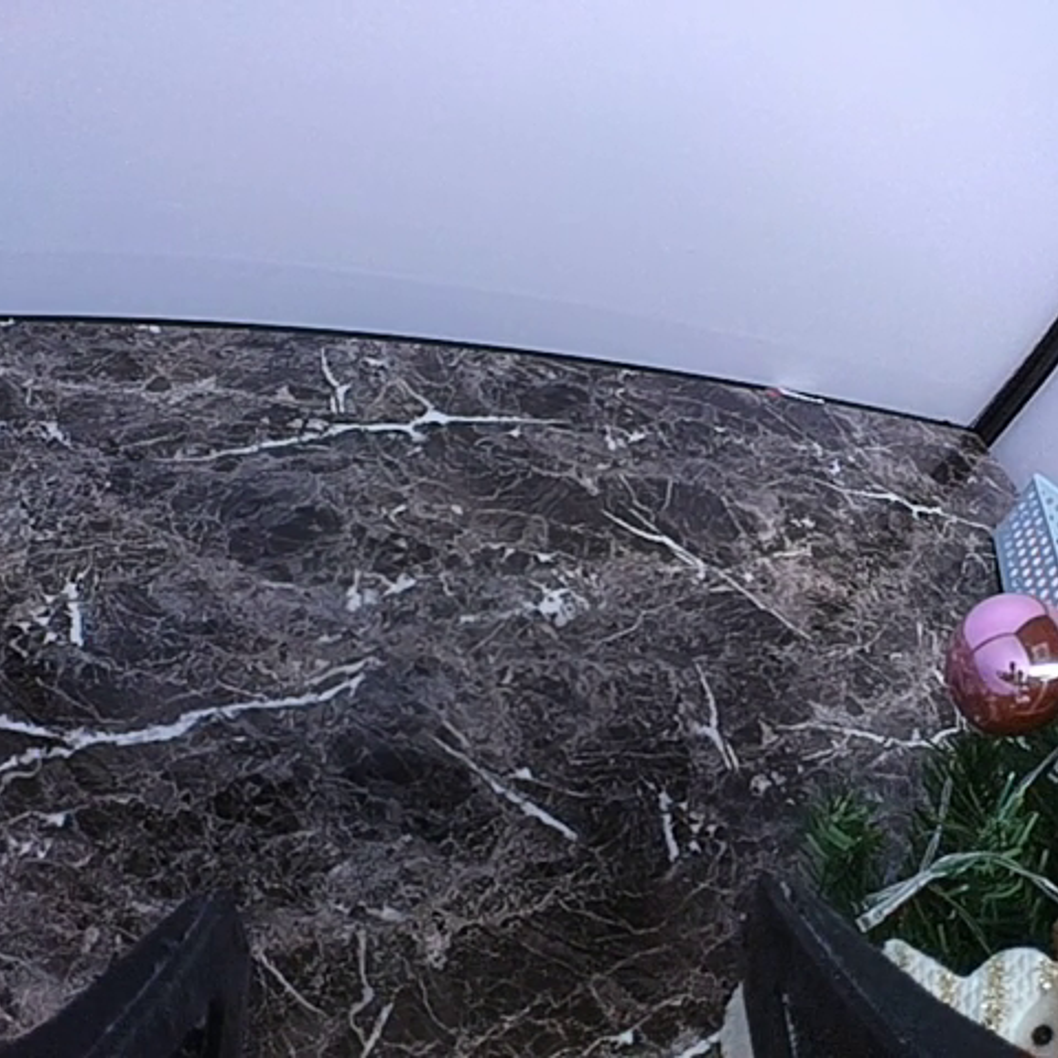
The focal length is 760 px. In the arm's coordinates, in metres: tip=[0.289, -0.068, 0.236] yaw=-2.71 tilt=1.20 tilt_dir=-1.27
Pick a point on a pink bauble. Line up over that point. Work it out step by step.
Pink bauble: pixel (1015, 649)
Where the gripper would land: (318, 1043)
Error right in the picture ≈ 0.175 m
Error up in the picture ≈ 0.081 m
Picture right, in the arm's axes = (cos(yaw), sin(yaw)) = (cos(-2.71), sin(-2.71)) = (-0.908, -0.418)
Picture up, in the arm's axes = (-sin(yaw), cos(yaw)) = (0.418, -0.908)
Move = error right × picture right + error up × picture up = 0.175 × (-0.908, -0.418) + 0.081 × (0.418, -0.908) = (-0.125, -0.147) m
Target = tip + move = (0.289, -0.068) + (-0.125, -0.147) = (0.164, -0.215) m
Distance to move = √((-0.125)² + (-0.147)²) = 0.193 m
Lined up already (within 0.02 m)? 0.193 ≥ 0.02, so no
